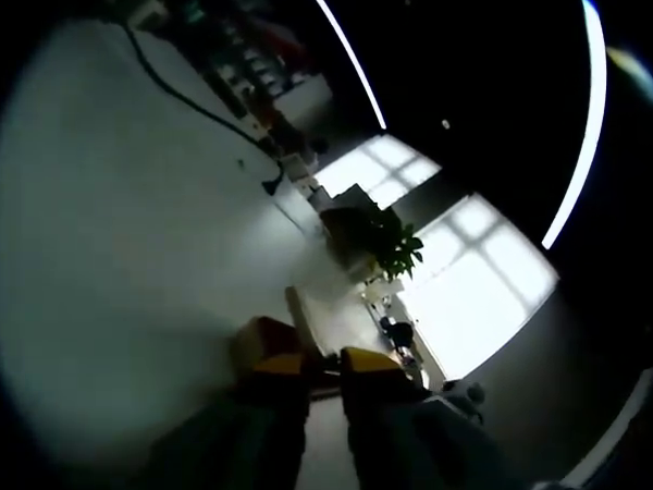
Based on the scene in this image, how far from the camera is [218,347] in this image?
0.11 metres

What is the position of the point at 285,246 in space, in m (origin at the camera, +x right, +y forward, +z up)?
(-0.067, 0.368, -0.003)

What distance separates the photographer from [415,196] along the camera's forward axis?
3.04m

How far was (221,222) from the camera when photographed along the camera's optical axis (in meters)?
0.21

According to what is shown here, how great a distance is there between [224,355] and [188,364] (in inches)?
1.13

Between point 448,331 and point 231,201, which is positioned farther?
point 448,331

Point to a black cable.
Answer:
(180, 94)

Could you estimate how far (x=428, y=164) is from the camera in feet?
10.68

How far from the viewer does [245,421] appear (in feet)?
0.17

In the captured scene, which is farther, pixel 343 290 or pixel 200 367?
pixel 343 290

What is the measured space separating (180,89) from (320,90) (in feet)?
16.28

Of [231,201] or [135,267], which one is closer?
[135,267]

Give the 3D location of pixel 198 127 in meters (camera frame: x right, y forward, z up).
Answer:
(-0.209, 0.292, 0.191)

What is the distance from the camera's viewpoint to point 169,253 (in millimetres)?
116

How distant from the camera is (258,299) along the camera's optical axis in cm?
18.7

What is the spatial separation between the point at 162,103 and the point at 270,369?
0.33m

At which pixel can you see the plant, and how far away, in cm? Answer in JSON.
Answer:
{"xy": [391, 246], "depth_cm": 96.5}

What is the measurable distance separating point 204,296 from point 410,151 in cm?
411.9

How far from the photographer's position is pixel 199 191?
0.20 meters
